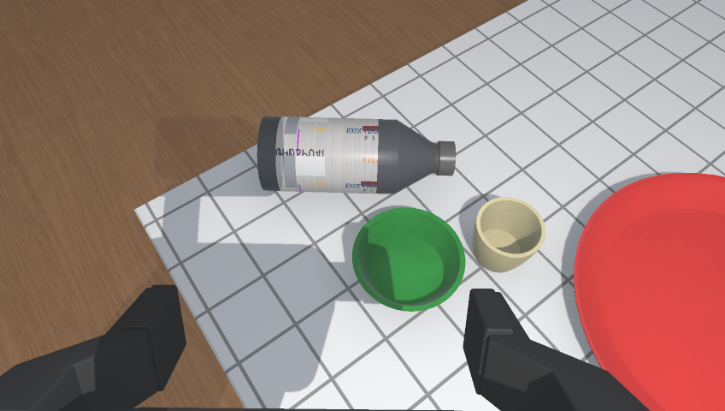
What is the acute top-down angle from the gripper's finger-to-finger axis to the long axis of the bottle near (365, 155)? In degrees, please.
1
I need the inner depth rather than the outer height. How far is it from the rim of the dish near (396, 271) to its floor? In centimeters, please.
2.4
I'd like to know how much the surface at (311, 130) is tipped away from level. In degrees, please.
2
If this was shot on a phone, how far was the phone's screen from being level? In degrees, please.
31
